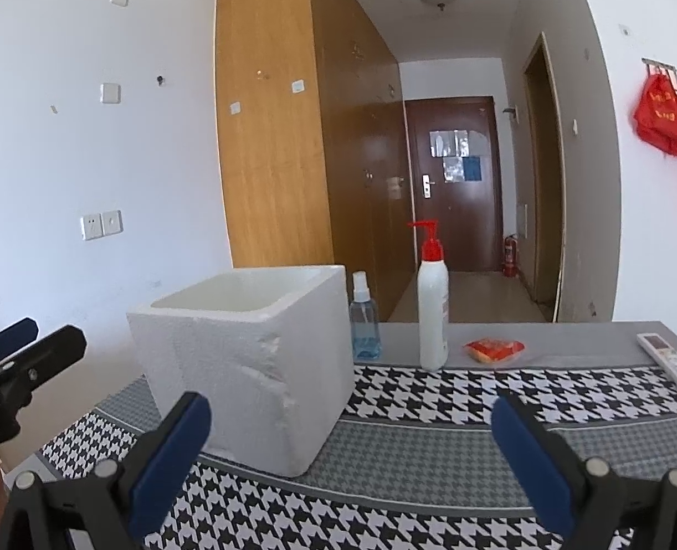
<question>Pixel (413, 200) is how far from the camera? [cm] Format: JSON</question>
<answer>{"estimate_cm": 379.8}</answer>
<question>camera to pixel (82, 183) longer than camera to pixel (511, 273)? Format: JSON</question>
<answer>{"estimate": false}</answer>
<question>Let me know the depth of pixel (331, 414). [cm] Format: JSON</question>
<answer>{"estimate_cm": 33.5}</answer>
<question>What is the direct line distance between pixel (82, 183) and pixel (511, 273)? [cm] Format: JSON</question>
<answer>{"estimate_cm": 372.6}</answer>
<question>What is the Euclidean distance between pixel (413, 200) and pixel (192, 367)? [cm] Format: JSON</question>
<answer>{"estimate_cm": 378.5}</answer>
